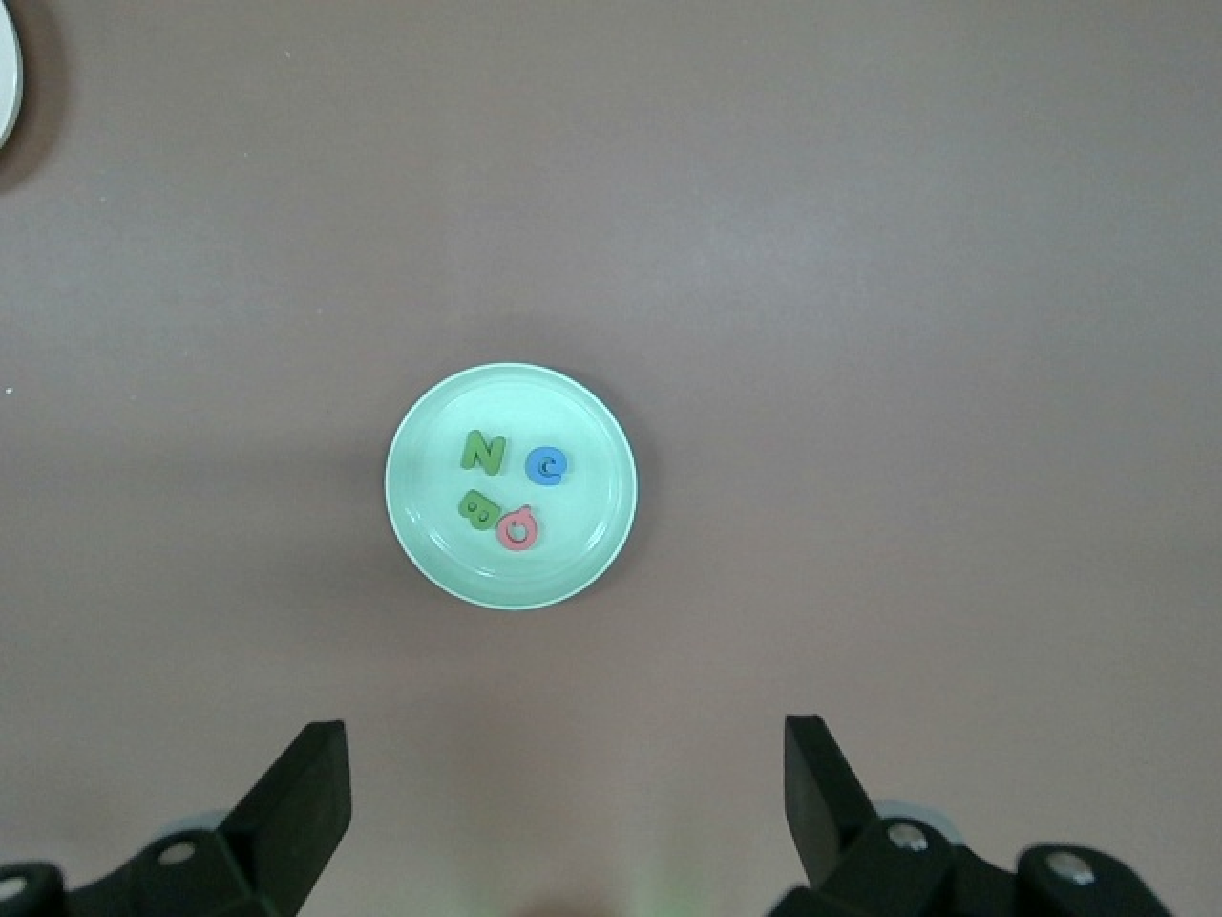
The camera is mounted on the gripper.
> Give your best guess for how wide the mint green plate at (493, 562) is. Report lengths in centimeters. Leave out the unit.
19.7
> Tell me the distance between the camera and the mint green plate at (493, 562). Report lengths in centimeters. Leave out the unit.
60.9
